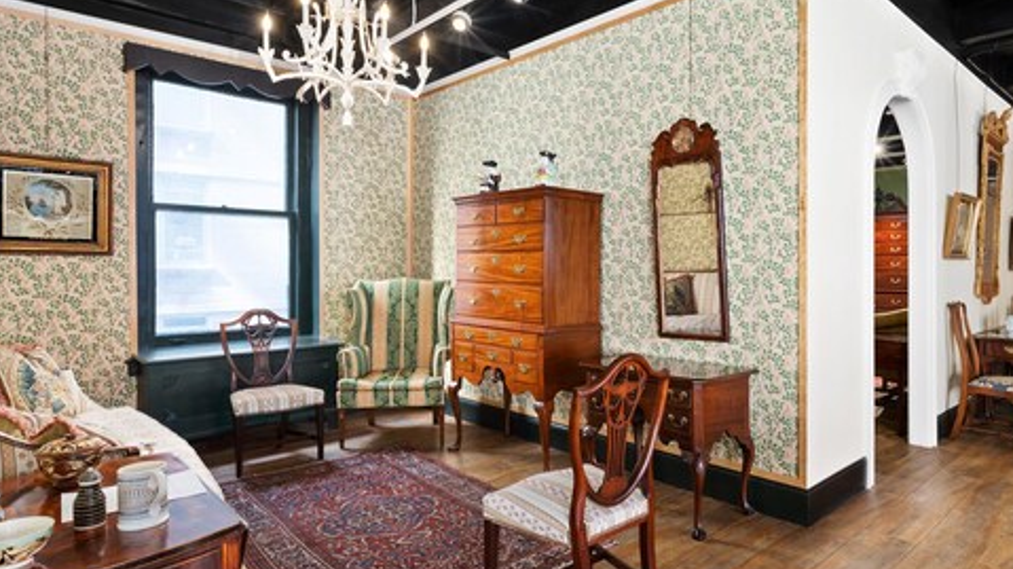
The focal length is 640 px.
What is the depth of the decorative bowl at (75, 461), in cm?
208.8
